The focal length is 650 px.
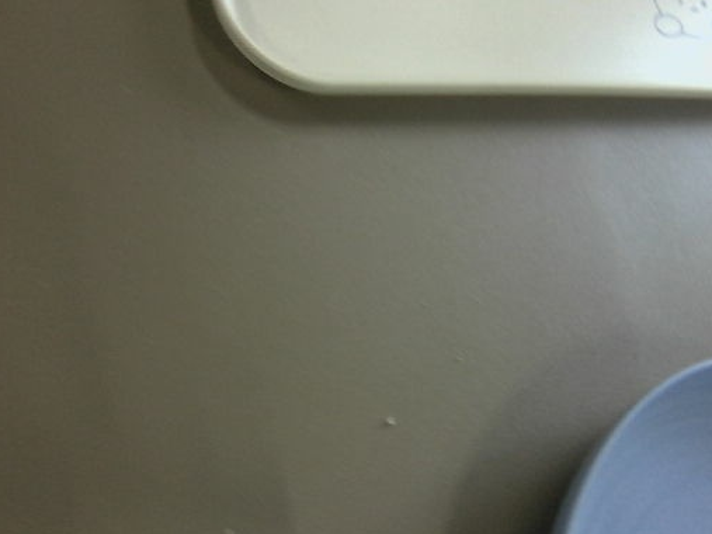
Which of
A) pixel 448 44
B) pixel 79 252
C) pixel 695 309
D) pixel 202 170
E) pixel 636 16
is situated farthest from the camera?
pixel 636 16

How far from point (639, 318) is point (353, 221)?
0.132m

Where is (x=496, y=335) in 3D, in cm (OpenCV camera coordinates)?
(5.2, 2.5, 24.3)

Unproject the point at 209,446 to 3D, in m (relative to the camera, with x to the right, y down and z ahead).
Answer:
(-0.044, 0.054, 0.192)

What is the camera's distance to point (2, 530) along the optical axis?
166mm

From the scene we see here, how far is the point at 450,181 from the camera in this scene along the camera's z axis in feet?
0.832

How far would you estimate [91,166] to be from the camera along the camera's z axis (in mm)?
201

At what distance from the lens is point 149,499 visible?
18.2 cm

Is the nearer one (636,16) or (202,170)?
(202,170)

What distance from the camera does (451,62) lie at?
0.858 feet

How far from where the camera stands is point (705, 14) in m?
0.342

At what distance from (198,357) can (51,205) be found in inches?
2.46

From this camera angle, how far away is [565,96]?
0.947 feet

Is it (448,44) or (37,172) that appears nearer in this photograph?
(37,172)

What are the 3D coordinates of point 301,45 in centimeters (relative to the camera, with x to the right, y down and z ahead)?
(-2.0, -7.9, 23.8)

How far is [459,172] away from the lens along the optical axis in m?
0.257

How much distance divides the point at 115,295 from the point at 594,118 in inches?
8.55

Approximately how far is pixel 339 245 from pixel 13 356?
107mm

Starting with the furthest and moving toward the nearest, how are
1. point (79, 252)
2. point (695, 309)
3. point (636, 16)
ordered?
point (636, 16) > point (695, 309) > point (79, 252)

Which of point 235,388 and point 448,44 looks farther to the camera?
point 448,44

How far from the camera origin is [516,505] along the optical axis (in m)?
0.227

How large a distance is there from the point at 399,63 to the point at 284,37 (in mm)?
46

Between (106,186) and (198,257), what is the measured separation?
3.5cm
